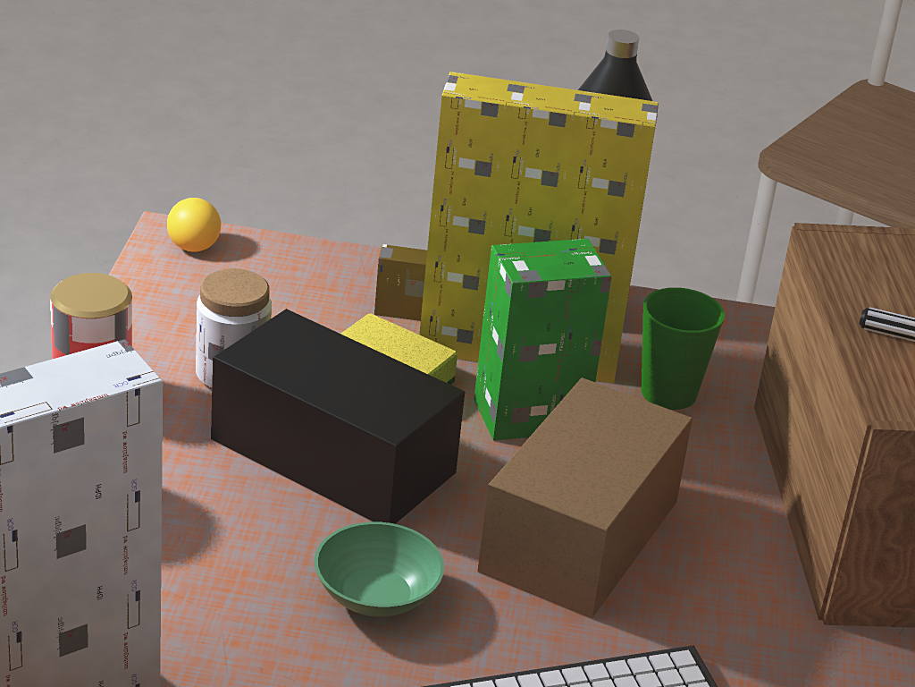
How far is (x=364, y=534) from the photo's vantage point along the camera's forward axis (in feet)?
5.676

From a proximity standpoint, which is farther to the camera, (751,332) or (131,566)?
(751,332)

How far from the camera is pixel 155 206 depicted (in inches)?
151.28

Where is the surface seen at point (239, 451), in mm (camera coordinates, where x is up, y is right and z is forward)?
(-99, -200, 1849)

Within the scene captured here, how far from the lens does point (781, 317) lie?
1.896 m

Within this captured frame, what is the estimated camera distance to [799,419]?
1.819 m

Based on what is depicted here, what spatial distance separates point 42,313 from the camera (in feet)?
11.508

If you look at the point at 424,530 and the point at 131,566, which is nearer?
the point at 131,566

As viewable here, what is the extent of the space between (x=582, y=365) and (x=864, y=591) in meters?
0.343

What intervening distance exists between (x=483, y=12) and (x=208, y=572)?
124.08 inches

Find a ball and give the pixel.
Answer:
(194, 224)

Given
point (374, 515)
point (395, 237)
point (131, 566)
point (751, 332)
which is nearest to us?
point (131, 566)

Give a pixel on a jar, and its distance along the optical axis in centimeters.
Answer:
(228, 314), 187.5 centimeters

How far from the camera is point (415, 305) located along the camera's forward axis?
205.1cm

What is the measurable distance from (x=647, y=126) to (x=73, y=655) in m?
0.712

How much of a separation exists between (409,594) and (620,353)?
446 millimetres

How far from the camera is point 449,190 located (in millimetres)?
1906

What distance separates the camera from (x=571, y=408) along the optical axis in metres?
1.789

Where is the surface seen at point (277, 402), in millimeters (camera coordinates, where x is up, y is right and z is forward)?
(-53, -160, 1790)
